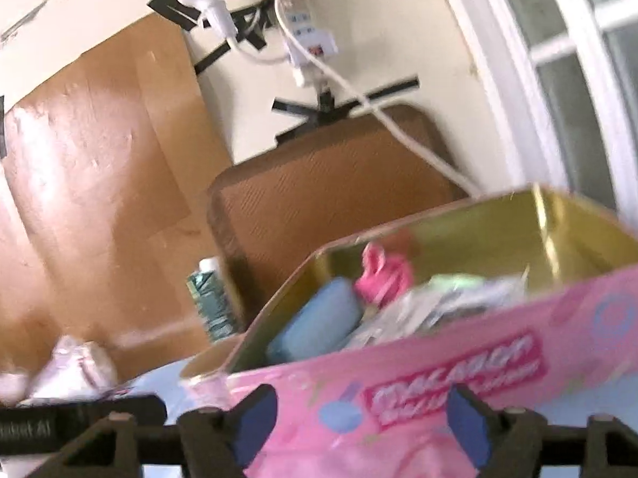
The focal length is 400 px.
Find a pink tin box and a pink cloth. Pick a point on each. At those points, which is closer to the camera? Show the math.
Pink tin box: pixel (590, 326), depth ~ 18.6 cm
Pink cloth: pixel (386, 277), depth ~ 39.0 cm
Compare the depths: 18.6 < 39.0
Closer: pink tin box
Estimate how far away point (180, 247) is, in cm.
56.1
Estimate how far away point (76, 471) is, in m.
0.055
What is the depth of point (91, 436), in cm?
7.0
